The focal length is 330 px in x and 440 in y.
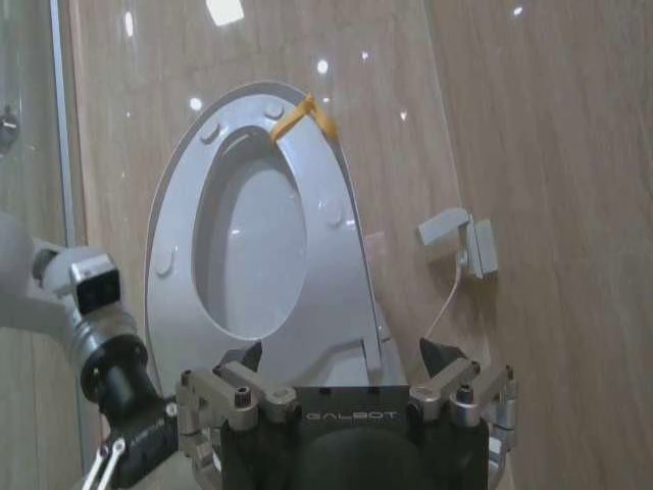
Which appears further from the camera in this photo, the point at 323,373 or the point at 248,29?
the point at 248,29

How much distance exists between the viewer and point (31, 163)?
3.016ft

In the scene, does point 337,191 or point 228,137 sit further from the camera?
point 228,137

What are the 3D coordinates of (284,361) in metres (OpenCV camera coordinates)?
(-0.067, 0.124, 0.491)

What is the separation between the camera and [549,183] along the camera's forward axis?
48.7 centimetres

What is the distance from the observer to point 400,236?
0.84 metres

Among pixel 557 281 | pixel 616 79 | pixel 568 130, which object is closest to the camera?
pixel 616 79

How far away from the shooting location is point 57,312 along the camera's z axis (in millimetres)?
368

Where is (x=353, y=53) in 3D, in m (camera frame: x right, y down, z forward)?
(0.069, -0.414, 0.918)

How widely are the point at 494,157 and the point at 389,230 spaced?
28.3 cm

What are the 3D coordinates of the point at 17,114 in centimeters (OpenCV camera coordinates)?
(-90.6, -29.8, 95.3)

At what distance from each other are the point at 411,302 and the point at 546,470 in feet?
1.18

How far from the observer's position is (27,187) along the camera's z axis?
2.957ft

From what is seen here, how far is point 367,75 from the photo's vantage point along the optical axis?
90.6 centimetres

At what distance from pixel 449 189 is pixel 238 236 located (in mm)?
529

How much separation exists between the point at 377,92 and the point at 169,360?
2.306 ft

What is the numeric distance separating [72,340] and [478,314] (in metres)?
0.76

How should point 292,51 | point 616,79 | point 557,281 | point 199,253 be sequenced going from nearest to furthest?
1. point 616,79
2. point 557,281
3. point 199,253
4. point 292,51

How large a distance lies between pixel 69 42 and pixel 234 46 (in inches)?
19.97

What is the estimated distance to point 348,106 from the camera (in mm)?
902

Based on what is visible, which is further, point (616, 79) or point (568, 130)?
point (568, 130)

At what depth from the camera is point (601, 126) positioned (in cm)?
37.5

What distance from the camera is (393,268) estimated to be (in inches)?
32.89
